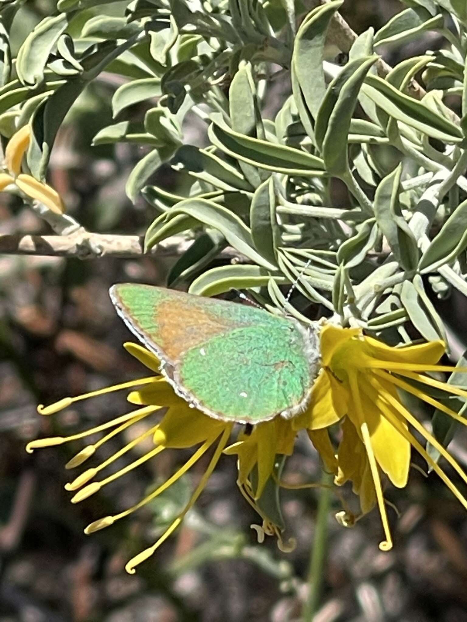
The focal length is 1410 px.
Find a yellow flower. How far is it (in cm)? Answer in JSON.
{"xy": [170, 436], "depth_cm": 10.0}
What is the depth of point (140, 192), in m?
0.122
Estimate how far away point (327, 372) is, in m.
0.100
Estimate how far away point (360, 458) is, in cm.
10.2
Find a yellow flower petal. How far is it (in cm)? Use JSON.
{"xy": [385, 438], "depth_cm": 9.9}
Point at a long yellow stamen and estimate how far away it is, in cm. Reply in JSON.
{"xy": [371, 461], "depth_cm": 9.6}
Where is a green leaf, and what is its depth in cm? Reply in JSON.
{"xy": [222, 226], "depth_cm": 10.3}
